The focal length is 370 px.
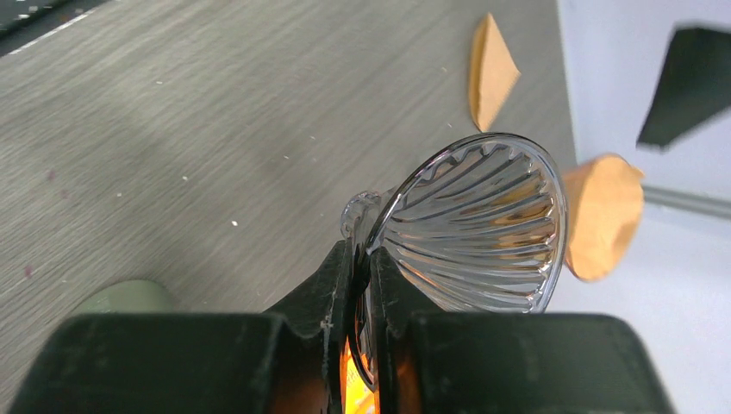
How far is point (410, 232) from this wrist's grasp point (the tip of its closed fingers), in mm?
22

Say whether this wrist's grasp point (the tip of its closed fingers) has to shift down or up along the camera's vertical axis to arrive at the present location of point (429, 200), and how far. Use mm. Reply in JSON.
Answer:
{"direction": "up", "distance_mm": 20}

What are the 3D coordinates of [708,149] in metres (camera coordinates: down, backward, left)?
(-0.101, -0.635, -0.586)

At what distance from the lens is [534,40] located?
56.9 cm

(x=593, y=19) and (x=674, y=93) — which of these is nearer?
(x=674, y=93)

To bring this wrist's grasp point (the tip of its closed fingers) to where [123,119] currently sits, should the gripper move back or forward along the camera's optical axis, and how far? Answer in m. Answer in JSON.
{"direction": "forward", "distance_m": 0.129}

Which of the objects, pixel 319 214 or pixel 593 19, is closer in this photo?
pixel 319 214

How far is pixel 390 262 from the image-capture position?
0.119 meters

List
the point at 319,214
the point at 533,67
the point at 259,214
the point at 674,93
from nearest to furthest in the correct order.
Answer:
the point at 674,93 < the point at 259,214 < the point at 319,214 < the point at 533,67

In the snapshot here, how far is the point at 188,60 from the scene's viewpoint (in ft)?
0.967

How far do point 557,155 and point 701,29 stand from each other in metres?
0.514

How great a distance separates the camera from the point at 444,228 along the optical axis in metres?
0.151

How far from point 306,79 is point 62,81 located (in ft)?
0.617

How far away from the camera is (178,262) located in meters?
0.332

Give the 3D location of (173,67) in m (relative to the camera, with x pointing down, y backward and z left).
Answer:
(-0.110, -0.290, 0.152)

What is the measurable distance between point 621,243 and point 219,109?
1.217 feet

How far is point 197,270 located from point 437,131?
330 mm

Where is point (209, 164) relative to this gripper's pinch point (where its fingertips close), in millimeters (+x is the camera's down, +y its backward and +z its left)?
(-55, -177, 135)

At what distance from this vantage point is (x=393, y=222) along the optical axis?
14.7 centimetres

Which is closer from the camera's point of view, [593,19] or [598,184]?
[598,184]

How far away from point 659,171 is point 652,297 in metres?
0.250

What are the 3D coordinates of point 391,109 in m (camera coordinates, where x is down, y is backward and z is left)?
(-0.116, -0.435, -0.028)

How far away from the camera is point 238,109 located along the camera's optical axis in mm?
328

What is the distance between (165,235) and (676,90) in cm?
39.4

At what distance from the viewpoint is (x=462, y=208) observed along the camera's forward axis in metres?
0.150

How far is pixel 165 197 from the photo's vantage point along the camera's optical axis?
31.1cm

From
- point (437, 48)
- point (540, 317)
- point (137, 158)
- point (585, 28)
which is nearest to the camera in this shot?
point (540, 317)
